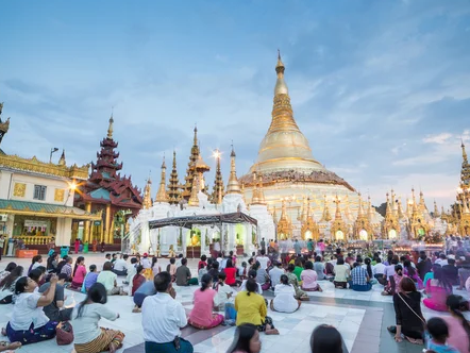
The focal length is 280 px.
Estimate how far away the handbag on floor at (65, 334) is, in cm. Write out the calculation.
Endpoints: (64, 321), (64, 345)
Real span ≈ 37.3 cm
Span in the image = 345 - 321 = 24 px
Distance = focal length * real span / span in the image = 280 * 37.3 / 24 = 435.2 cm
